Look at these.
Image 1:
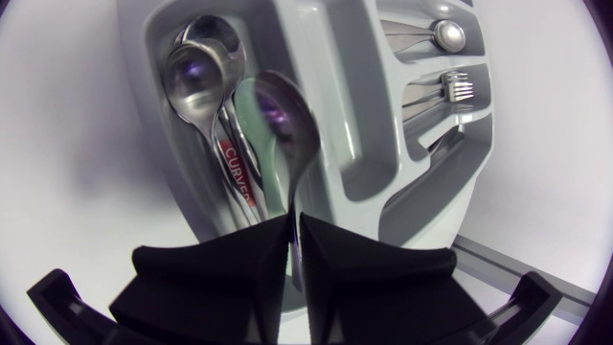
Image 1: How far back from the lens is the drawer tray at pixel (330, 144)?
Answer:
4.0 inches.
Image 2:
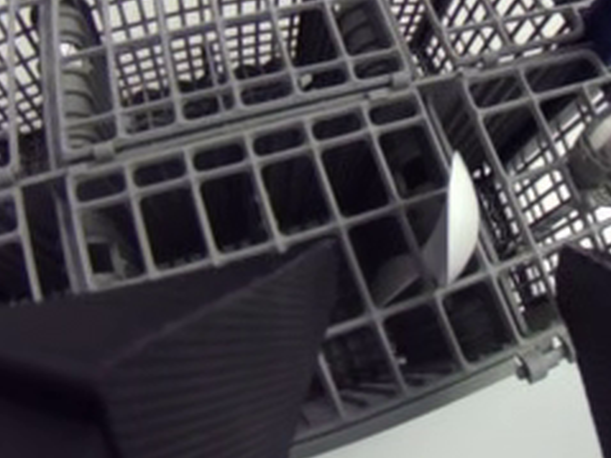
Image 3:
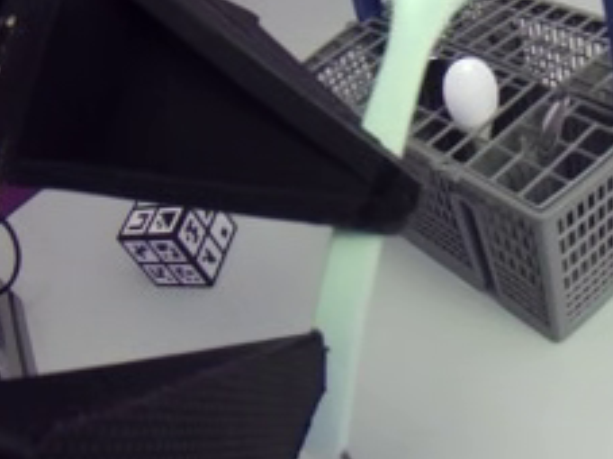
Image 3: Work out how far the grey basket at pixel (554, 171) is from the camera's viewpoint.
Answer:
10.2 inches.
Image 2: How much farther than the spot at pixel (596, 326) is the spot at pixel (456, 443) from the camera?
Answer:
5.8 inches.
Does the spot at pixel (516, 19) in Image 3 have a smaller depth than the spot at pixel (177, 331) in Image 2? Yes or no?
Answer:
No.
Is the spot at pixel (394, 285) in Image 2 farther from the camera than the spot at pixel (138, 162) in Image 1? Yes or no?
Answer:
Yes.
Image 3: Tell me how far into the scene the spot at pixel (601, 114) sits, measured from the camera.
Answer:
10.6 inches.
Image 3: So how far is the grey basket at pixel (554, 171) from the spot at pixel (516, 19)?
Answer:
5.5 inches.
